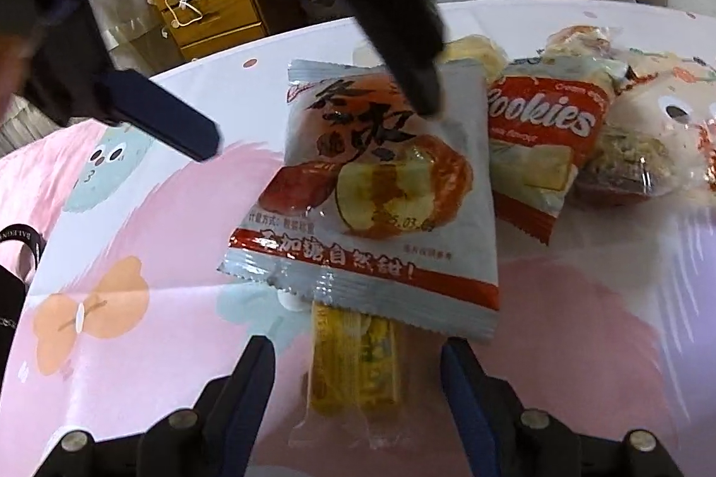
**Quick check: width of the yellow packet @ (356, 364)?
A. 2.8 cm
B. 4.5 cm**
A

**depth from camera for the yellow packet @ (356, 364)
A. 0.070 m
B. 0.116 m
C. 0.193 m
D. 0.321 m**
B

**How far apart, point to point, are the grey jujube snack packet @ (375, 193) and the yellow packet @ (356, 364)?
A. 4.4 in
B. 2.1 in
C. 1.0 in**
B

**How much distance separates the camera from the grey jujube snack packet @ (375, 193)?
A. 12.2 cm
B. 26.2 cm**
A

